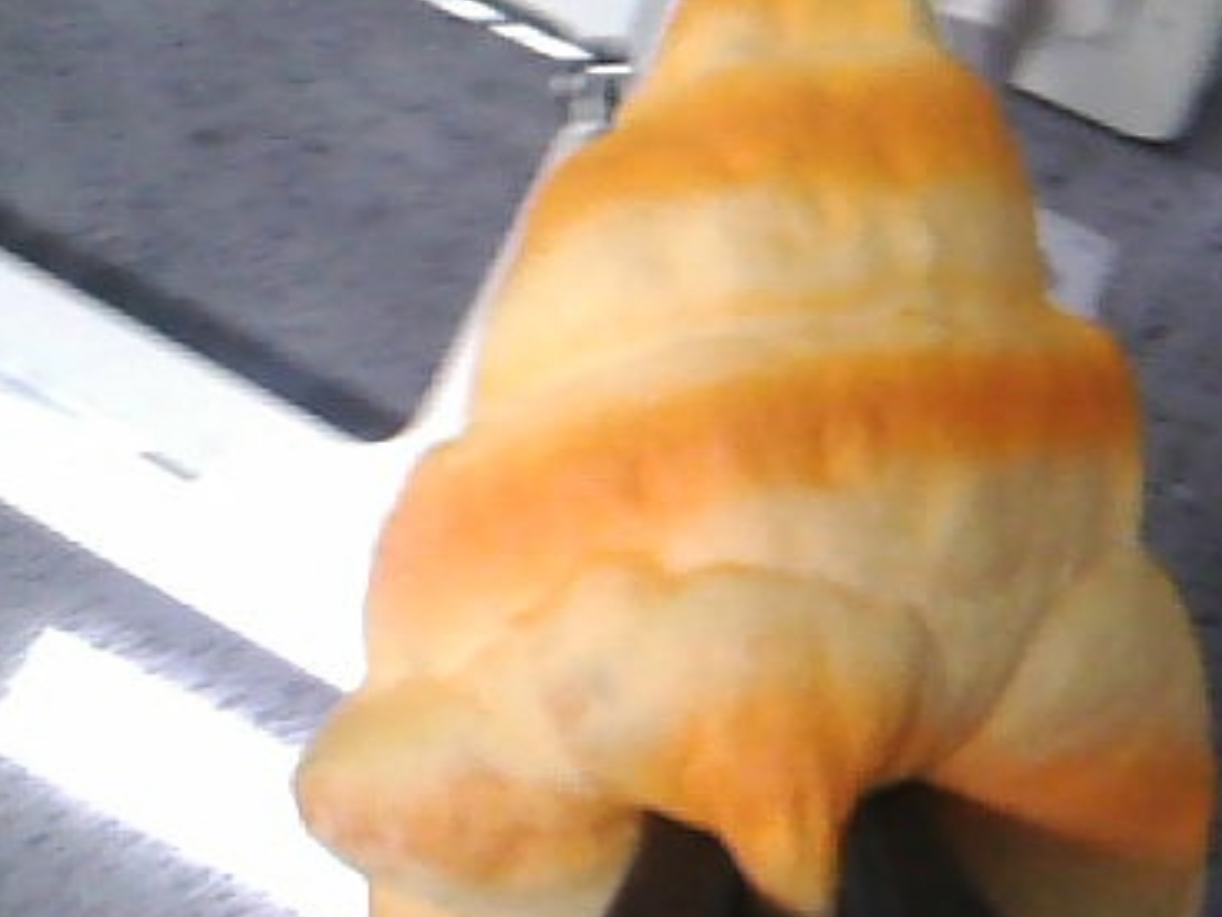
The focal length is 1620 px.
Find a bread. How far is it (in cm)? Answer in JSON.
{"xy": [775, 536], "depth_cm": 10.8}
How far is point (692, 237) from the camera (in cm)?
12.0
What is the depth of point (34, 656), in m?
0.322
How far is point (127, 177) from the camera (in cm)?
33.5
